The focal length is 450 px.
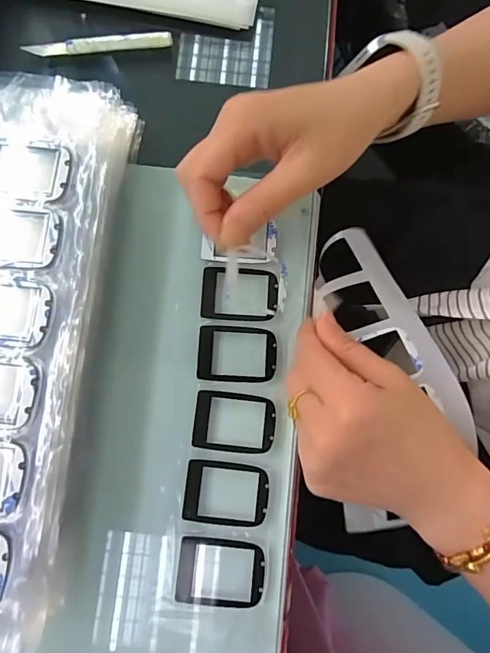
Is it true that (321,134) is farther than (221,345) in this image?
No

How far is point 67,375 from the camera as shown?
240mm

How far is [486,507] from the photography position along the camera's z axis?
243 millimetres

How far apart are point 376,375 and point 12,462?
196 mm

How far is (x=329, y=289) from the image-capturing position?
300 millimetres

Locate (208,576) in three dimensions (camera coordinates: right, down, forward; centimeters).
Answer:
(-2.2, 14.8, 27.9)

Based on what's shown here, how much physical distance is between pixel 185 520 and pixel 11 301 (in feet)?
0.54

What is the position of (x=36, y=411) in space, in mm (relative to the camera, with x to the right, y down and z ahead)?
(-106, 43, 233)

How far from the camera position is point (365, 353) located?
262mm

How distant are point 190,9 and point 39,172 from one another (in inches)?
7.21

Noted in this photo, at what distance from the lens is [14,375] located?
235 mm

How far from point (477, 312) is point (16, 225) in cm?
27.3

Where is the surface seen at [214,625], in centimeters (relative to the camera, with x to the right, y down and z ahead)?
(-1.8, 17.3, 27.5)

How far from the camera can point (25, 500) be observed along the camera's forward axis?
0.740ft

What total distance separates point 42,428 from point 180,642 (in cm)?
15.2

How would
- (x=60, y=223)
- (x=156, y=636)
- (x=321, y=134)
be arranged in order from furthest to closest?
(x=156, y=636), (x=60, y=223), (x=321, y=134)

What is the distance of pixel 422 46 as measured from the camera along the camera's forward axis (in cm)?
25.0

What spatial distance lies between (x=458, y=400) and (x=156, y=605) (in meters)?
0.22

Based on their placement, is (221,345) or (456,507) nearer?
(456,507)

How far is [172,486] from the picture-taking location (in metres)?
0.28

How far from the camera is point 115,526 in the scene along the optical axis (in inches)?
10.87

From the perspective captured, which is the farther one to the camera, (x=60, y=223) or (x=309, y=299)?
(x=309, y=299)

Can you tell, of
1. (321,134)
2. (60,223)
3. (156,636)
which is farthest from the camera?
(156,636)
